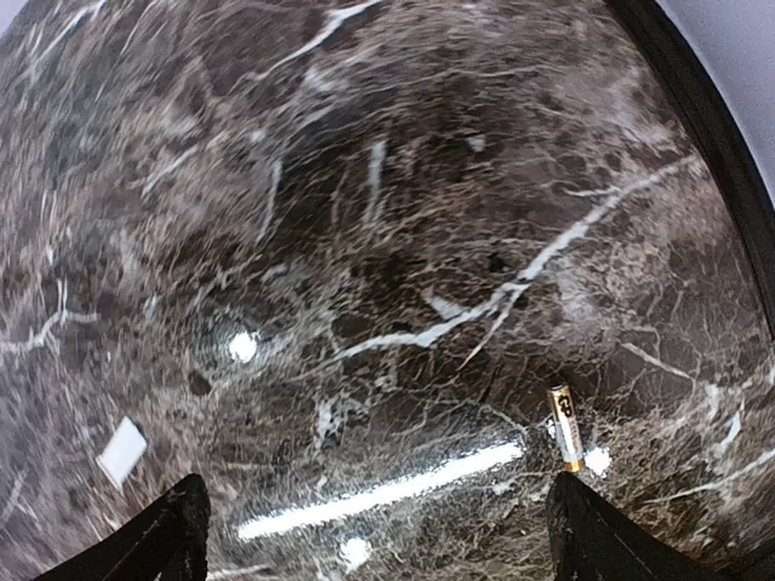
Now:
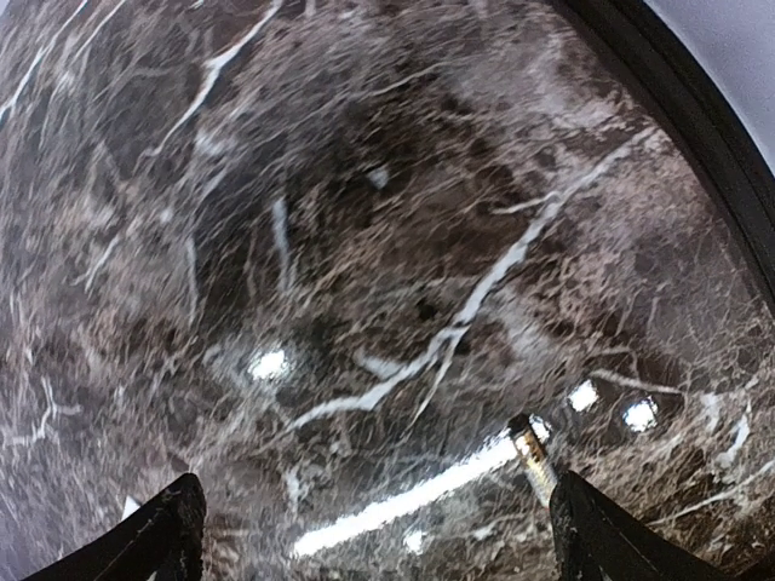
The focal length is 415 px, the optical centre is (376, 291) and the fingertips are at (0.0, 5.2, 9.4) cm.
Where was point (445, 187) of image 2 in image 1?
[530, 163]
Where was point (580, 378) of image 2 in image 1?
[613, 347]
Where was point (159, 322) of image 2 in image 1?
[221, 235]
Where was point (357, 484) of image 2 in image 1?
[393, 423]
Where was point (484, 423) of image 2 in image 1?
[527, 374]
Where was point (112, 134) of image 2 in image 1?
[212, 53]
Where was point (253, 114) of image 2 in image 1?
[369, 65]
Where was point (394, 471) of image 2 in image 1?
[433, 412]
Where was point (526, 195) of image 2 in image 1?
[593, 185]
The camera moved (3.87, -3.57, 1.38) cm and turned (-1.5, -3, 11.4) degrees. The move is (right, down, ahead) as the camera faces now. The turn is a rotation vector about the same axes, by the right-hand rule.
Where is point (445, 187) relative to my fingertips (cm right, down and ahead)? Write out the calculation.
Same point in image 1: (530, 163)
Lens distortion: too large to triangulate
Depth ≈ 15.3 cm
Right of the camera ≈ 2.6 cm
Down from the camera ≈ -4.0 cm
From the fingertips = (right, down, depth) − fingertips = (2.6, -4.0, 15.3) − (0.0, 5.2, 9.4) = (2.6, -9.2, 5.9) cm
Would the fingertips close on that exact spot? no
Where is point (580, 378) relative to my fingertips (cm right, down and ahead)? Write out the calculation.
Same point in image 1: (613, 347)
Lens distortion: too large to triangulate
Depth ≈ 14.8 cm
Right of the camera ≈ 8.1 cm
Down from the camera ≈ 3.4 cm
From the fingertips = (right, down, depth) − fingertips = (8.1, 3.4, 14.8) − (0.0, 5.2, 9.4) = (8.1, -1.8, 5.4) cm
Would the fingertips close on that exact spot? no
